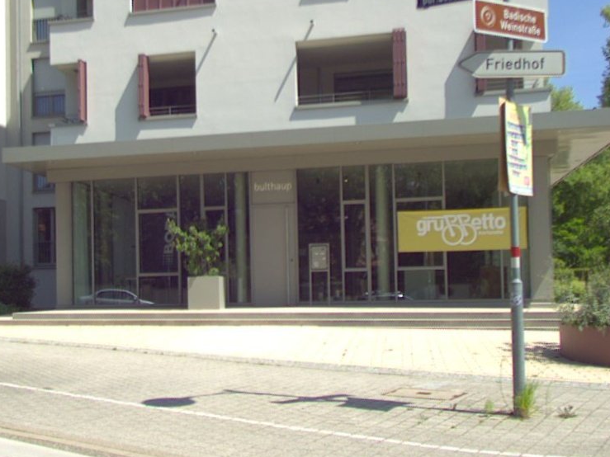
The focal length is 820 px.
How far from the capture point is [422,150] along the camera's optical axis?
21143 mm

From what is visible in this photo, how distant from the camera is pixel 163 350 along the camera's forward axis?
14.3 metres

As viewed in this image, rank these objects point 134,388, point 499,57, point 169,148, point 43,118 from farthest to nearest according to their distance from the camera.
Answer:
point 43,118 > point 169,148 > point 134,388 > point 499,57

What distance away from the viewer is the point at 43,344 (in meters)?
15.6

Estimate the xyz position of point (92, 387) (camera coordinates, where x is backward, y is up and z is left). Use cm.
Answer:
(-977, -189, 260)

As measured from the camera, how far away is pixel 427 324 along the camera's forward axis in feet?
57.4

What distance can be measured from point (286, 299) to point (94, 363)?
9.49m

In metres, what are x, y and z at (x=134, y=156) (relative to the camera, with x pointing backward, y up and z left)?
(-20.41, 1.77, 4.30)

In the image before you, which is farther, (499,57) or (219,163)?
(219,163)

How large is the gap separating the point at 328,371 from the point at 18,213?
22.2m

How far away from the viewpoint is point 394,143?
21.1 m

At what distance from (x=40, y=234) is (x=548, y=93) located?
2177cm

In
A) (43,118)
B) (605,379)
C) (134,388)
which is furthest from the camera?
(43,118)

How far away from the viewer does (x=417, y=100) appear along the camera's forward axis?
70.0ft

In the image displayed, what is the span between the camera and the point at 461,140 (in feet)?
69.1

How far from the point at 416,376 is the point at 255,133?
1182 cm

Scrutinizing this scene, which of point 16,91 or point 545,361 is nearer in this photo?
point 545,361

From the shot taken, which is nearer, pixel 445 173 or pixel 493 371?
pixel 493 371

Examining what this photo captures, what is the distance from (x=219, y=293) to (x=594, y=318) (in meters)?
9.87

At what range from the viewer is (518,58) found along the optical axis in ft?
27.4

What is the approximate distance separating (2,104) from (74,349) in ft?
63.5

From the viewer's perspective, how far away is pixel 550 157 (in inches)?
844

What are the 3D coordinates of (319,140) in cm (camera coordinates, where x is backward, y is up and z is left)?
(-1997, 203, -27)
